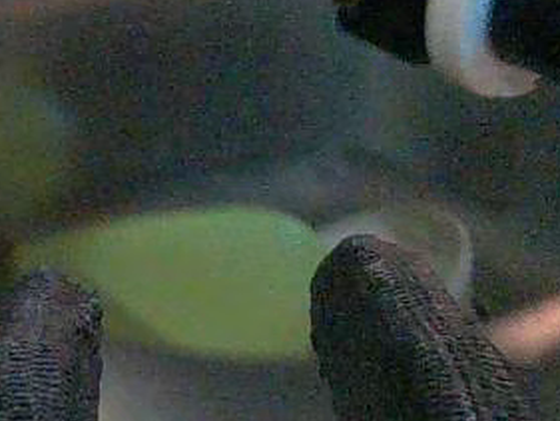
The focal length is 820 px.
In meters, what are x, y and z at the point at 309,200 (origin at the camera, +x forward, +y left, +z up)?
(0.627, -0.022, 0.006)

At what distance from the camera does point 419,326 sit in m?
0.083

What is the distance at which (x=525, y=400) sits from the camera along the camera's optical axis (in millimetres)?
72

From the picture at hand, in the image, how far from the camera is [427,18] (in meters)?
0.198

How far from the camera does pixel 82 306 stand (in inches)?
3.72

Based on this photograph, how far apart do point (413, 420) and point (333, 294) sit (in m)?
0.027

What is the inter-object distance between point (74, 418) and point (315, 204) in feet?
1.818

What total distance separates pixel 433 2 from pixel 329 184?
1.493 ft

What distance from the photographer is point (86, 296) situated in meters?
0.097

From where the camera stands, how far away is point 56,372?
0.076 metres

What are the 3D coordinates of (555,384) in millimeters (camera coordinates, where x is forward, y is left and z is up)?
(181, -58, -37)

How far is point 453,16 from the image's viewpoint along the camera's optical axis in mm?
191

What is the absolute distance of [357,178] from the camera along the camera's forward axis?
0.652m

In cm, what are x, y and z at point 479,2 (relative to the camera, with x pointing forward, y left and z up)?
(18.9, -4.3, 4.5)

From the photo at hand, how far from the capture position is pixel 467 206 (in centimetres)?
61.7

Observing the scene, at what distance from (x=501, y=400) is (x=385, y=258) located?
2.8cm
